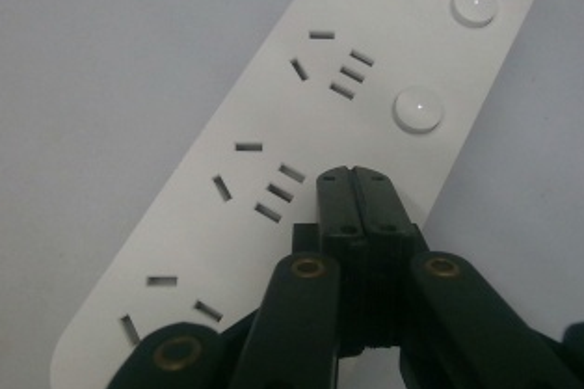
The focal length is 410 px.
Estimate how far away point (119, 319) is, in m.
0.101
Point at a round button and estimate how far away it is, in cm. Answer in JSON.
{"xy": [473, 4], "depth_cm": 12.9}
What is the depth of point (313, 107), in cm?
11.8
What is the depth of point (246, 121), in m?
0.116
